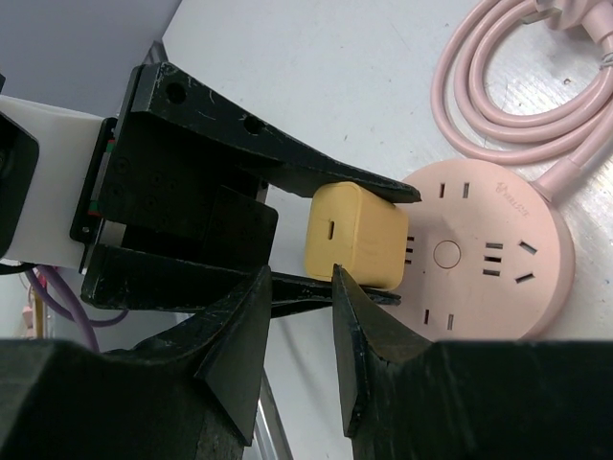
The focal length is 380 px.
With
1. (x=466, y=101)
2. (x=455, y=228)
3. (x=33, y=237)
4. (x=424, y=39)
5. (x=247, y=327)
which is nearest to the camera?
(x=247, y=327)

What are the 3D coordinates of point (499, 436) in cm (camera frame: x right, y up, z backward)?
(1.4, -1.6, -2.9)

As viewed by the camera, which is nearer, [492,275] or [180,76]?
[180,76]

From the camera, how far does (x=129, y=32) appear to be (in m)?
0.558

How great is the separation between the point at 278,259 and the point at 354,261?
0.571 feet

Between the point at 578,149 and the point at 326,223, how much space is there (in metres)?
0.122

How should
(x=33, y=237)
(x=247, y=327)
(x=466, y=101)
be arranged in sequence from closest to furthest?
1. (x=247, y=327)
2. (x=33, y=237)
3. (x=466, y=101)

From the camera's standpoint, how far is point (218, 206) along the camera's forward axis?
0.176 m

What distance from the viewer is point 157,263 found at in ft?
0.453

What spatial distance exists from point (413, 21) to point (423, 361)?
278mm

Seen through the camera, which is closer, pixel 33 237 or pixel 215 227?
pixel 33 237

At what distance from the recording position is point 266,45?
382 mm

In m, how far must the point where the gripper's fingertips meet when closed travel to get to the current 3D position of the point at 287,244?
0.165

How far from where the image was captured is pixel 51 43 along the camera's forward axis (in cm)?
52.9

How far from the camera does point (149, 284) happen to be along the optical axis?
13.7 cm

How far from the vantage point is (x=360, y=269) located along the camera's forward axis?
153 millimetres

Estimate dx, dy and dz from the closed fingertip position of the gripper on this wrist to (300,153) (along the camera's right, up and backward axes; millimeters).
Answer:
(-1, 50, -11)

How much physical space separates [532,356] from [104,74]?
27.89 inches

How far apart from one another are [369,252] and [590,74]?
5.73 inches

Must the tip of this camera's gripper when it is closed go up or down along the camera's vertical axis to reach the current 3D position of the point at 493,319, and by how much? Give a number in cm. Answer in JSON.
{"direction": "down", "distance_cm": 2.3}

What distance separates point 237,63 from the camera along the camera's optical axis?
416 mm

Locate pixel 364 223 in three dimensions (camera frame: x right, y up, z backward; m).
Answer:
(0.021, 0.002, -0.155)

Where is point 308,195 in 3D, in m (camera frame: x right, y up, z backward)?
(-0.003, 0.017, -0.196)

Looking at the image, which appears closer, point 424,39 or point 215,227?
point 215,227

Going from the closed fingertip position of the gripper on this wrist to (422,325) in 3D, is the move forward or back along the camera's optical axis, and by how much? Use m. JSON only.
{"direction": "forward", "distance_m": 0.045}

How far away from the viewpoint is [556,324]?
17.8 cm

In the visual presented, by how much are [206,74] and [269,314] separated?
401mm
